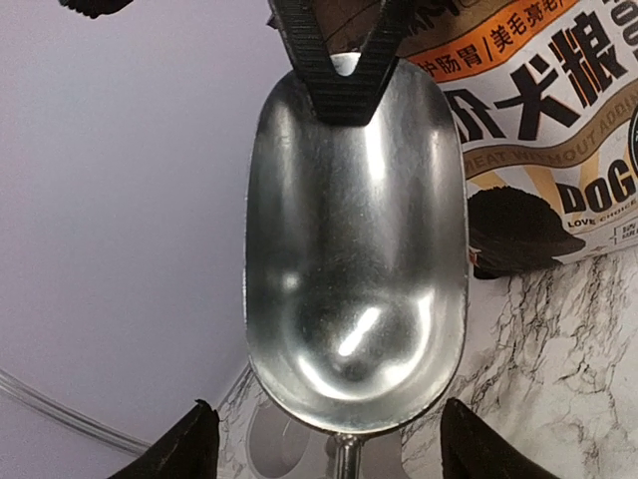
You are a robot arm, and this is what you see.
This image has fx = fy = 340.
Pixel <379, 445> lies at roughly 28.4 cm from the camera.
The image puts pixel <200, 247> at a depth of 55.8 cm.
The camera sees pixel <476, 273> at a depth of 34.8 cm.
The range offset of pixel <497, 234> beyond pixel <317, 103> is 13.9 cm.
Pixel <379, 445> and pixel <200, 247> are 42.7 cm apart.
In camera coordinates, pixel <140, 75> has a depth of 45.0 cm.
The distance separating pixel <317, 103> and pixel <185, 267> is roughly 52.5 cm.
